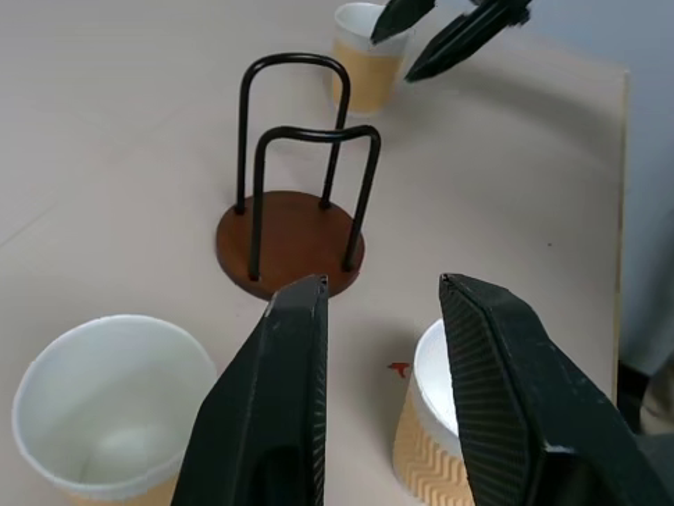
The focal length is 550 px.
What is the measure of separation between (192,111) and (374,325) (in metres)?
0.254

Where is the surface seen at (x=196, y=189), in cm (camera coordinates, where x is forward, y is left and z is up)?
(40.3, 10.4, 4.7)

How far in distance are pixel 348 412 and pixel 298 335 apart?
0.237m

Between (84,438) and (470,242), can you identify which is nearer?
(84,438)

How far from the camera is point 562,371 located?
0.069 metres

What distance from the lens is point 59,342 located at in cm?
21.2

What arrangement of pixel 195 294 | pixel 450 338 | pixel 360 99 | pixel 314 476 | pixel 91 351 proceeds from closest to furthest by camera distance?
pixel 314 476 < pixel 450 338 < pixel 91 351 < pixel 195 294 < pixel 360 99

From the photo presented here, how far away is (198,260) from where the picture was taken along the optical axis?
359mm

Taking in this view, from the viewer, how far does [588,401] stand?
6.5 cm

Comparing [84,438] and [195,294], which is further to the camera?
[195,294]

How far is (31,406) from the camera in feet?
0.649

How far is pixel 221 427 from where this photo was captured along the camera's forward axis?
0.216ft

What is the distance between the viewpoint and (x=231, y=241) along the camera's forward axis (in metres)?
0.364

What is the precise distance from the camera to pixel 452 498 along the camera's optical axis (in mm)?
252

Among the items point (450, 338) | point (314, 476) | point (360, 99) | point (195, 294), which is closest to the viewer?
point (314, 476)

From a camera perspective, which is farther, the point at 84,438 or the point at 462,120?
the point at 462,120

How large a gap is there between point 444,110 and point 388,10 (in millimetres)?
165

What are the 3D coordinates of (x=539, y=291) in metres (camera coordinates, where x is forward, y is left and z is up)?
(0.386, -0.142, -0.027)

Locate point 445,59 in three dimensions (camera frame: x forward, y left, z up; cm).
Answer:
(35.8, -7.1, 12.7)

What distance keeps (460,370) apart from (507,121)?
0.487 m

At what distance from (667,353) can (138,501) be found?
113.6cm

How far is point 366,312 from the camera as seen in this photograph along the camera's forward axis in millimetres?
351

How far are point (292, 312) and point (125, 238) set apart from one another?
313mm
